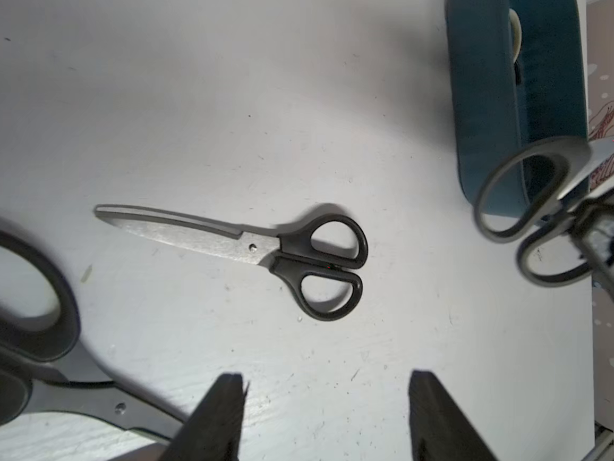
Prompt: How far away along the pointing direction is the wide-looped black-handled scissors at 42,370 from the gripper fingertips in m? Roughly is fine. Leave out the unit.
Response: 0.04

Prompt: How far away along the pointing direction is the short black-handled scissors at 286,253 from the gripper fingertips in m? Roughly is fine. Leave out the unit.
Response: 0.12

Prompt: How far to the side of the end effector does the short black-handled scissors at 286,253 lie in m? Roughly is fine. Leave out the unit. Use signs: + is left.
Response: 0.03

Prompt: how far sideways is the wide-looped black-handled scissors at 42,370 from the tool tip
Use m. Roughly is fine. Leave out the unit. Count left as positive.
Response: 0.12

